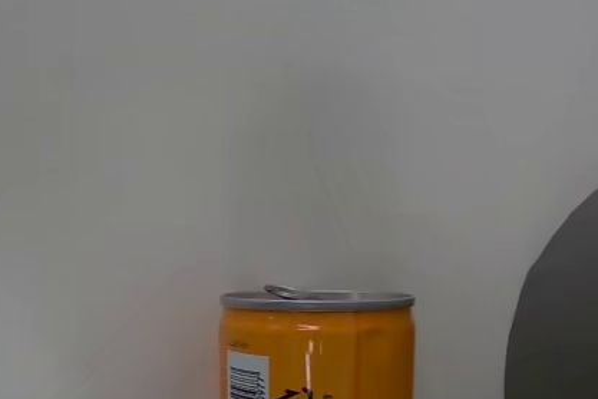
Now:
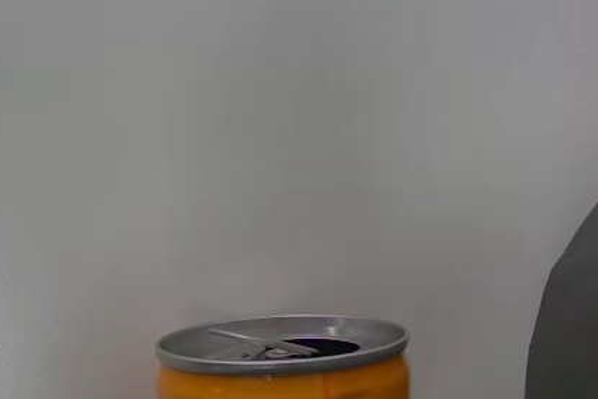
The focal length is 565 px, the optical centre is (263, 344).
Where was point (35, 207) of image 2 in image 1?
[125, 190]
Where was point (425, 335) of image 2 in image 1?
[424, 316]
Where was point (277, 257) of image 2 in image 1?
[310, 244]
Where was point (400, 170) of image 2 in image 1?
[410, 181]
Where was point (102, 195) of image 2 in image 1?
[178, 185]
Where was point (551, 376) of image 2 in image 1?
[526, 356]
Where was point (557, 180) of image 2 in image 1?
[534, 198]
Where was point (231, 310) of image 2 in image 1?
[271, 284]
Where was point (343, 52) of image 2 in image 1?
[369, 87]
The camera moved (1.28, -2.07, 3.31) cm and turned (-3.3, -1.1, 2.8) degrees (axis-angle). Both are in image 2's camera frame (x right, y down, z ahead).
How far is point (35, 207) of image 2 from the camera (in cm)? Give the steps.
In image 1: (125, 190)
Lens distortion: small
With the camera's turn undone = (125, 190) rotated by (3.3, 1.1, -2.8) degrees = (126, 162)
Parallax in x = 126 - 35 = 91 px
Pixels from centre = 126 - 263 = -137 px
Depth = (focal length * move right - pixels from centre * move ahead) / parallax = (565 * 1.28 - (-137) * 3.31) / 91 = (723.2 - (-453.47)) / 91 = 1176.67 / 91 = 12.9 cm
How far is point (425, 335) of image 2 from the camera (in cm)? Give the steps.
In image 1: (424, 316)
Lens distortion: small
With the camera's turn undone = (424, 316) rotated by (3.3, 1.1, -2.8) degrees = (434, 275)
Parallax in y = 275 - 335 = -60 px
Pixels from centre = 275 - 344 = -69 px
Depth = (focal length * move down - pixels from centre * move ahead) / parallax = (565 * (-2.07) - (-69) * 3.31) / (-60) = (-1169.55 - (-228.39)) / (-60) = -941.16 / (-60) = 15.7 cm
